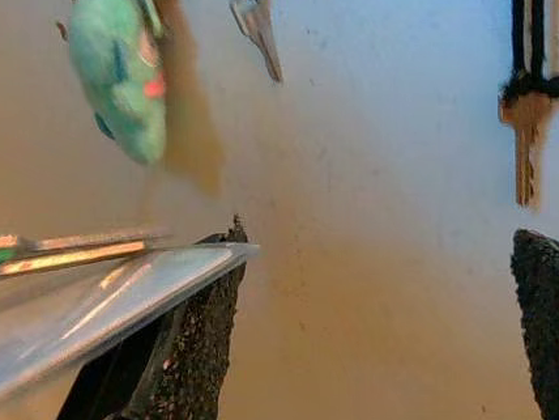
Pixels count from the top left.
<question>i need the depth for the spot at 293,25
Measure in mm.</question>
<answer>about 222 mm</answer>
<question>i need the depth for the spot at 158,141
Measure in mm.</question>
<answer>about 260 mm</answer>
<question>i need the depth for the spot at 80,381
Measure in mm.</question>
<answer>about 74 mm</answer>
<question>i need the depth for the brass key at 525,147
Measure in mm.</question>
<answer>about 180 mm</answer>
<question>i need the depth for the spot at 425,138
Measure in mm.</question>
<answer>about 208 mm</answer>
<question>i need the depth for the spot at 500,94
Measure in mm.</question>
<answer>about 180 mm</answer>
